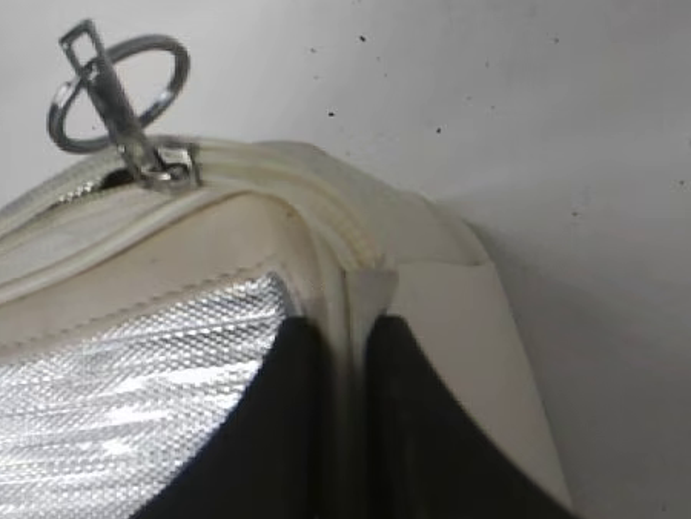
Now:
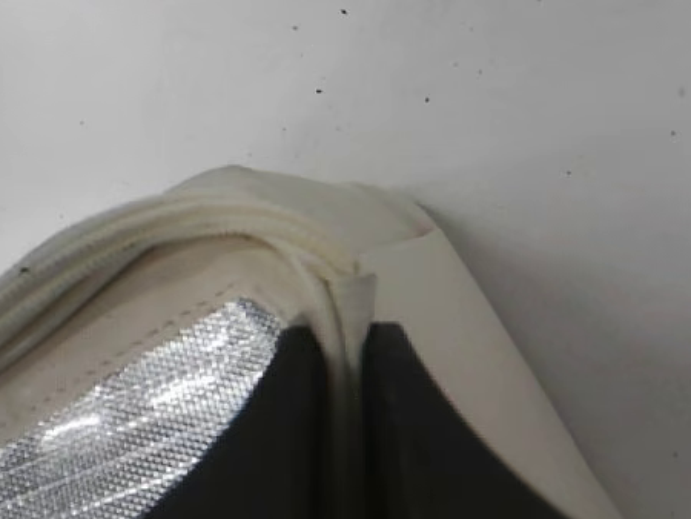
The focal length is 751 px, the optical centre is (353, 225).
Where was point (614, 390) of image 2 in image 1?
[607, 436]
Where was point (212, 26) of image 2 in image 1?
[231, 42]
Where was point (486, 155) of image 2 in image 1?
[493, 189]
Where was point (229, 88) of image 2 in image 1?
[243, 103]
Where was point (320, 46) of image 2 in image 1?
[336, 69]
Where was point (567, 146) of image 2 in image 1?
[575, 187]
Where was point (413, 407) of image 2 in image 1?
on the gripper
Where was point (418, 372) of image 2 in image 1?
on the gripper
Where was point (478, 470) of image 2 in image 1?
on the gripper
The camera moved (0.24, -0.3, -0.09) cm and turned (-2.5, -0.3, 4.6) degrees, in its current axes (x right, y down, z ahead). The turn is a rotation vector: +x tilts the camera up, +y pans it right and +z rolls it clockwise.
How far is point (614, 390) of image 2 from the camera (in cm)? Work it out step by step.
Same point in image 1: (607, 436)
Lens distortion: small
Corrected for the turn = (607, 436) rotated by (2.5, 0.3, -4.6) degrees = (623, 381)
Disparity in x = 623 − 614 = 9 px, too small to triangulate
Depth by eye ≈ 22.9 cm
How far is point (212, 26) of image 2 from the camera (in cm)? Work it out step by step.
Same point in image 1: (231, 42)
Lens distortion: small
Corrected for the turn = (231, 42) rotated by (2.5, 0.3, -4.6) degrees = (218, 17)
Disparity in y = 17 − 26 = -9 px, too small to triangulate
Depth by eye ≈ 27.0 cm
